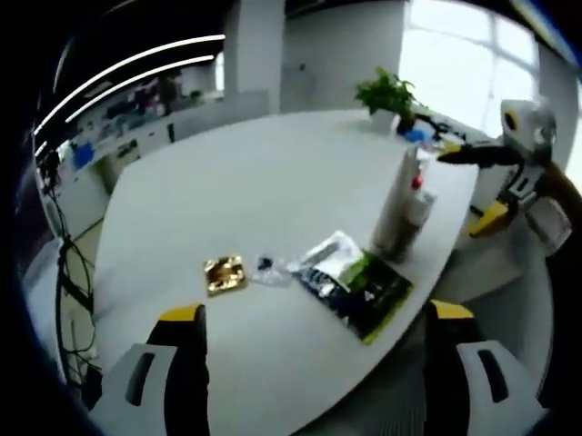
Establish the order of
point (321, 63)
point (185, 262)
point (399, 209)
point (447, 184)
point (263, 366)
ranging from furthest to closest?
point (321, 63)
point (447, 184)
point (185, 262)
point (399, 209)
point (263, 366)

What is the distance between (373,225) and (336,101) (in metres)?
2.64

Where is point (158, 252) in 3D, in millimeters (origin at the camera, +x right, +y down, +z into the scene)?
(-281, 53, 277)

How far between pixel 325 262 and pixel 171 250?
0.28 m

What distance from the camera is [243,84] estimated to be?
68.16 inches

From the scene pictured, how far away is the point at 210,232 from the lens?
1.053 feet

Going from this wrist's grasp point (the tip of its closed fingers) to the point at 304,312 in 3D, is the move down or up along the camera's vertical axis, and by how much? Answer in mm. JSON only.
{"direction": "down", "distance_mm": 62}

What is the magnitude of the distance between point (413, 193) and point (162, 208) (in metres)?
0.52

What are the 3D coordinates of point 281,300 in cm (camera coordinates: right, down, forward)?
(-3.7, 10.0, 23.8)

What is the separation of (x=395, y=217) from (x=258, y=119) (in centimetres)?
108.6

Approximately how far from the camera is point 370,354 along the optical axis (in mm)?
184

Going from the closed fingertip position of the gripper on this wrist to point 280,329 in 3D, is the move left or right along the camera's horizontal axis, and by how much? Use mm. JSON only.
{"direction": "left", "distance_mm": 33}

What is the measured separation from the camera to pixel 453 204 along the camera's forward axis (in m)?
0.43

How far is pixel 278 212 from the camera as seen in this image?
14.61 inches

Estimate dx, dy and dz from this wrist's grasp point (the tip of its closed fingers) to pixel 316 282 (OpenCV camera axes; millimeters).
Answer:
(13, 30, 134)

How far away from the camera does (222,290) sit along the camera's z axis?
241 mm

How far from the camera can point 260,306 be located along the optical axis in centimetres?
22.9

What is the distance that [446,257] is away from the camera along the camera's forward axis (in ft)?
0.96

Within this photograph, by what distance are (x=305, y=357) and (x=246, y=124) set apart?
1.07 m

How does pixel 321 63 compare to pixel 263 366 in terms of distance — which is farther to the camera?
pixel 321 63

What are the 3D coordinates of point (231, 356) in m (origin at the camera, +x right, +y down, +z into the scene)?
(-0.092, 0.157, 0.174)

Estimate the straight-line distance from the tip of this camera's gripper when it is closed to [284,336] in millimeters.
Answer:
118

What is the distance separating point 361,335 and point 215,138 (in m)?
0.91

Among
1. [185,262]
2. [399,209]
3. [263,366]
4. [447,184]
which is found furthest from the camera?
[447,184]

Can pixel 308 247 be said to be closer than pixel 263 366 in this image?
No

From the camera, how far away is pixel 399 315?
22.0 cm
